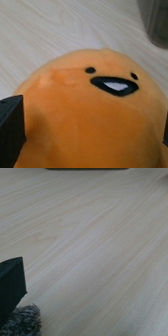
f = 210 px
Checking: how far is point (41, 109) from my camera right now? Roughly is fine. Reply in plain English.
12 cm from the camera.
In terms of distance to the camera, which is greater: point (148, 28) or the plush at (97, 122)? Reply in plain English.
Point (148, 28) is farther.
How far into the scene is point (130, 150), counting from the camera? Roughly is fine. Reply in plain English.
Its depth is about 10 cm.
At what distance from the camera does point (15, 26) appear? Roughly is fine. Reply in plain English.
Roughly 29 cm from the viewpoint.
